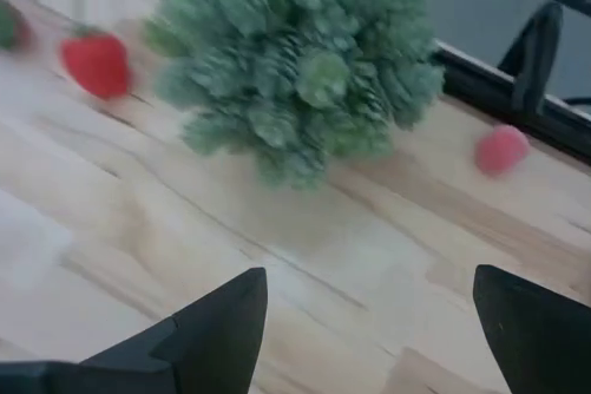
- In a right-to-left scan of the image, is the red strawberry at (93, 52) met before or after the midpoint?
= after
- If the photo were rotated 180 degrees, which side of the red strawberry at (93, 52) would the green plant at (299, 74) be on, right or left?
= left
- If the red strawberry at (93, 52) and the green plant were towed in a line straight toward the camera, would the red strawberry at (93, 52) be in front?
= no
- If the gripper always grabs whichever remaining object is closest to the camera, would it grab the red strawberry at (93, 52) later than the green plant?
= yes
